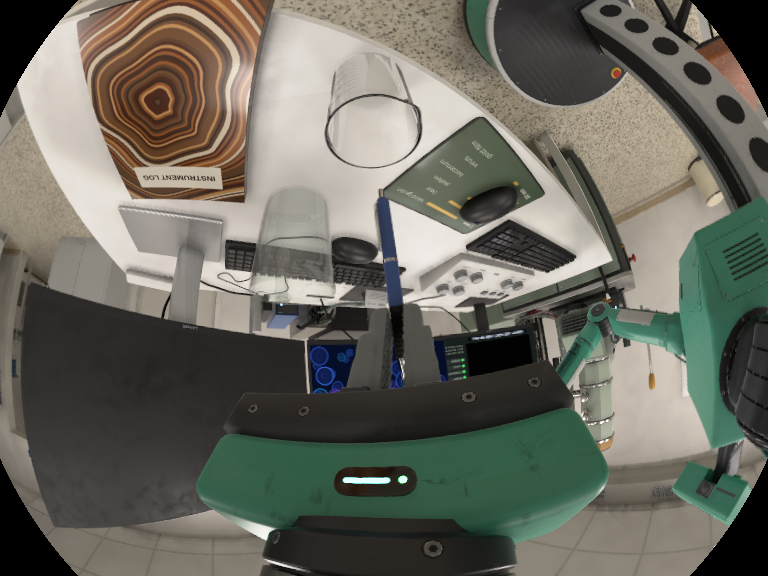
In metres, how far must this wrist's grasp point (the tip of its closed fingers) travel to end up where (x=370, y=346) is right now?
0.046

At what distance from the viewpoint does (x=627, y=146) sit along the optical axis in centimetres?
88.5

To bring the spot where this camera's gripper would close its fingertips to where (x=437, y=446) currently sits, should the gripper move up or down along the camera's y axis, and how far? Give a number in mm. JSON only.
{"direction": "down", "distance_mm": 18}

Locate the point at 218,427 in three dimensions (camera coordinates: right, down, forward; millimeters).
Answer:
(-303, 255, 345)

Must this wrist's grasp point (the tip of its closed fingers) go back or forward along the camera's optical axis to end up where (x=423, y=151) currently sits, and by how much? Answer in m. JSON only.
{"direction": "forward", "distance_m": 0.125}

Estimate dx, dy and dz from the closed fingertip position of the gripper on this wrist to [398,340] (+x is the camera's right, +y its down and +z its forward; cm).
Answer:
(0.0, 1.3, -0.6)

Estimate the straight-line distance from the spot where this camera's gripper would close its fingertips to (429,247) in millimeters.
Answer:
425

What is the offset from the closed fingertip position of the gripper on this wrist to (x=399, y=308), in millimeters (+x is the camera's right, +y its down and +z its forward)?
(1, -7, -3)

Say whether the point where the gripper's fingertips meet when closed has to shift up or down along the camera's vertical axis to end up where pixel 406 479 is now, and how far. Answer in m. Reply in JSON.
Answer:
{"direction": "down", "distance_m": 0.021}

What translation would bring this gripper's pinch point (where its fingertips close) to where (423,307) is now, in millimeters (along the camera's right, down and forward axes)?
(174, 70, 997)

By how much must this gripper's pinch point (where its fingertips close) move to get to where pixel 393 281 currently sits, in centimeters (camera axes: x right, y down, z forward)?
(-0.3, -2.4, 0.0)

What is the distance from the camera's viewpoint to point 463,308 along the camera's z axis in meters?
1.287

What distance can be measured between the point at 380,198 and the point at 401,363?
4.56 inches

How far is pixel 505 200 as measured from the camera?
0.351 metres

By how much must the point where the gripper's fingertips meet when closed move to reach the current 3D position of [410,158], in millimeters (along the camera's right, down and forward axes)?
(25, -189, 136)

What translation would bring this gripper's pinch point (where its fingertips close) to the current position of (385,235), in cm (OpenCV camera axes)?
(-0.8, -5.6, 0.7)

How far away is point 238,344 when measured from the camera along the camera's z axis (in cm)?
44.3

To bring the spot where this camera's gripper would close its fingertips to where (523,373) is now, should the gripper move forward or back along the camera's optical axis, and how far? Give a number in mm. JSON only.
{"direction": "back", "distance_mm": 97}
